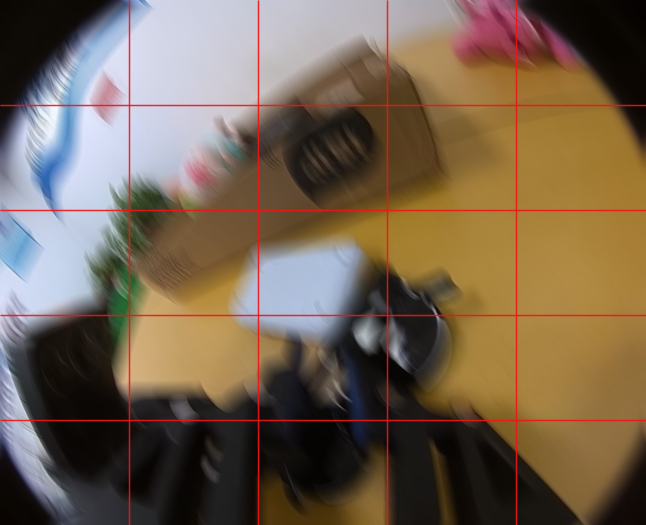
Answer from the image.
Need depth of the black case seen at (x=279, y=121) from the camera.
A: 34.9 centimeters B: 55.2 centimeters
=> A: 34.9 centimeters
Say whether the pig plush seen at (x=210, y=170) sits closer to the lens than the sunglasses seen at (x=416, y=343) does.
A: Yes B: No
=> B: No
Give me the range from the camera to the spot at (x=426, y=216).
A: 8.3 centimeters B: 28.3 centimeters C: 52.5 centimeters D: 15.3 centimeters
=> D: 15.3 centimeters
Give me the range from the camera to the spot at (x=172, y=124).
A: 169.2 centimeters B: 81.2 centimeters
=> B: 81.2 centimeters
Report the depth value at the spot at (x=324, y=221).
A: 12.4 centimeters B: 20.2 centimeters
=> B: 20.2 centimeters
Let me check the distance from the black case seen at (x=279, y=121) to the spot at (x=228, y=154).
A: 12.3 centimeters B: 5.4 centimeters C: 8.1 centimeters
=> A: 12.3 centimeters
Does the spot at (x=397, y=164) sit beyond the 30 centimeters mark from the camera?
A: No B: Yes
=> A: No
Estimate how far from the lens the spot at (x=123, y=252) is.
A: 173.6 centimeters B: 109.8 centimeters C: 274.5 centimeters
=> B: 109.8 centimeters
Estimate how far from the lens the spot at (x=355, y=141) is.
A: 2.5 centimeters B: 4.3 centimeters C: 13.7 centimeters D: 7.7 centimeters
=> C: 13.7 centimeters
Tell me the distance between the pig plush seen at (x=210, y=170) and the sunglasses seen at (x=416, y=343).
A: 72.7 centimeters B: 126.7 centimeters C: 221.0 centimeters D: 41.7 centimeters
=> D: 41.7 centimeters
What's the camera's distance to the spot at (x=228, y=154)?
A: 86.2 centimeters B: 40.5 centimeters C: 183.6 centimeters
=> B: 40.5 centimeters
